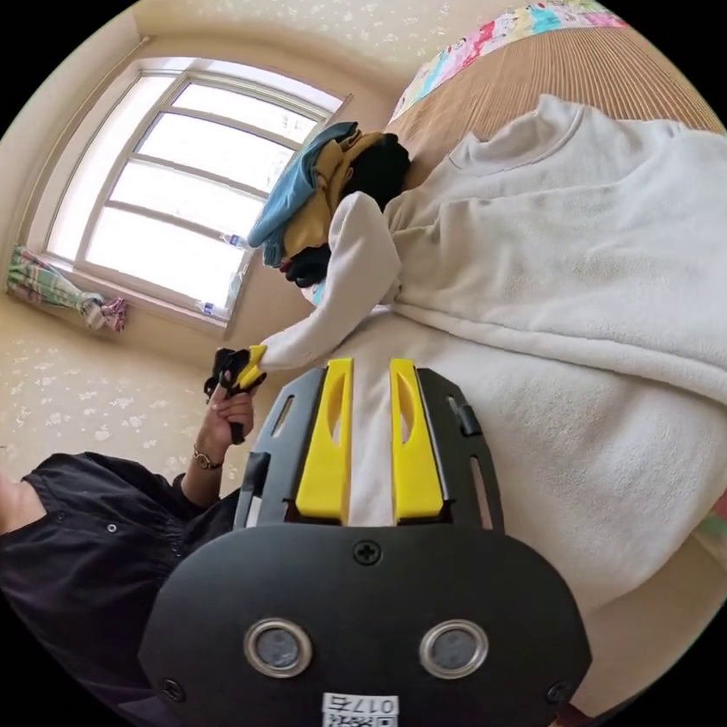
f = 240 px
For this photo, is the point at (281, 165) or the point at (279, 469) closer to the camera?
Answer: point at (279, 469)
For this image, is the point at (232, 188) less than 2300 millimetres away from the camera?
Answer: Yep.
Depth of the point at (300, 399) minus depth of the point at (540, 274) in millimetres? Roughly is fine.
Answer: -23
